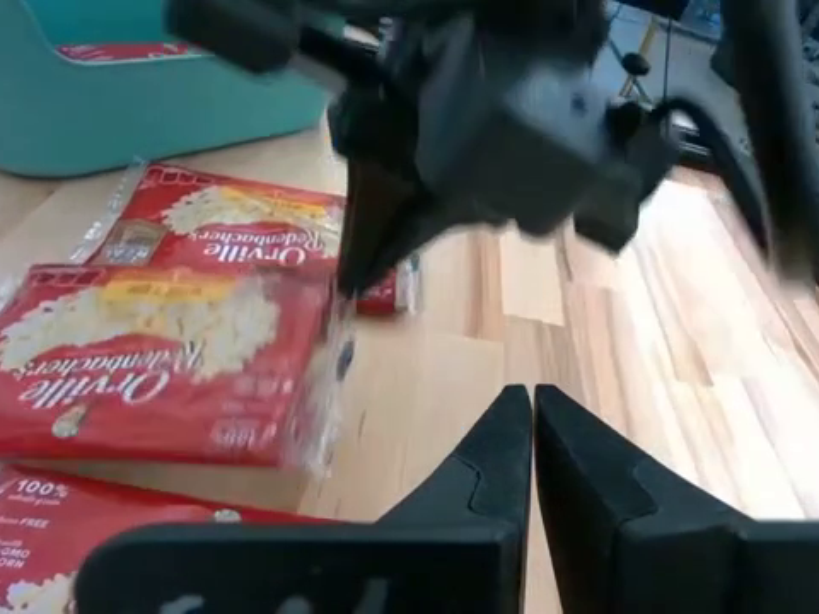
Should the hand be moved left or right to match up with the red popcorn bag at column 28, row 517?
left
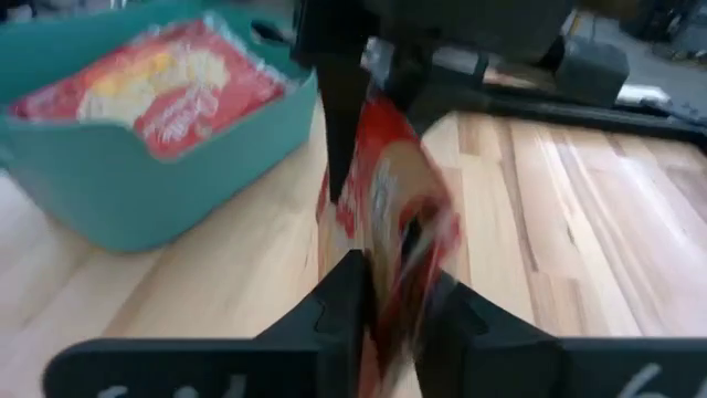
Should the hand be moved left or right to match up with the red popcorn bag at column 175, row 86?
left
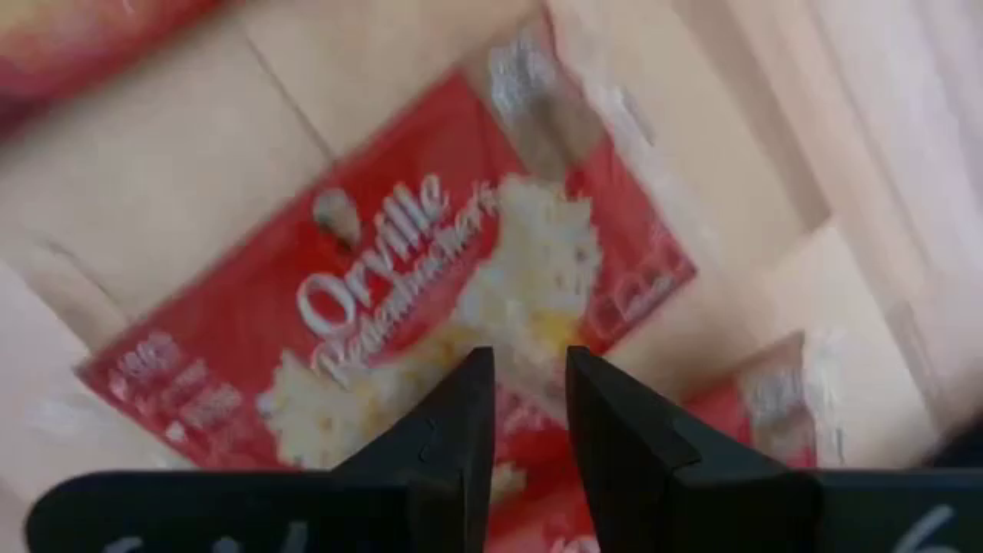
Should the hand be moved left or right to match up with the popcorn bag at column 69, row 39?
left
